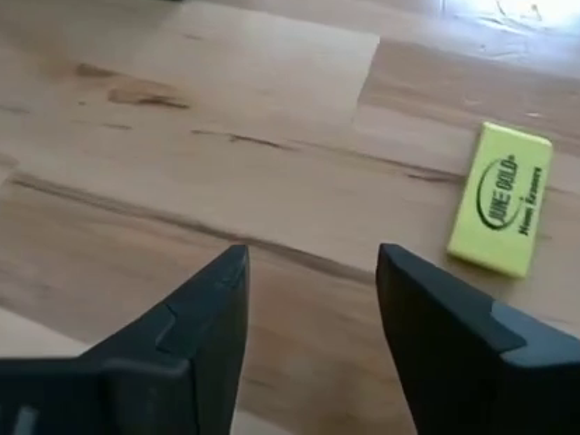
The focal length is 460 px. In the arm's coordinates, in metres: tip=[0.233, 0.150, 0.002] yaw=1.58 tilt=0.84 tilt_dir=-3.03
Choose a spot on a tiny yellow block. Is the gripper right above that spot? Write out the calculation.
Tiny yellow block: pixel (496, 224)
Spot straight below the gripper: (320, 282)
Offset right in the picture ~ 0.051 m
Offset up in the picture ~ 0.017 m
Picture right, in the arm's axes = (cos(yaw), sin(yaw)) = (cos(1.58), sin(1.58)) = (-0.009, 1.000)
Picture up, in the arm's axes = (-sin(yaw), cos(yaw)) = (-1.000, -0.009)
Move = offset right * picture right + offset up * picture up = 0.051 * (-0.009, 1.000) + 0.017 * (-1.000, -0.009) = (-0.017, 0.051) m
New position = tip + move = (0.233, 0.150) + (-0.017, 0.051) = (0.216, 0.201) m
Distance to move = sqrt((-0.017)**2 + 0.051**2) = 0.054 m
Lined up (within 0.02 m)? 0.054 >= 0.02, so no
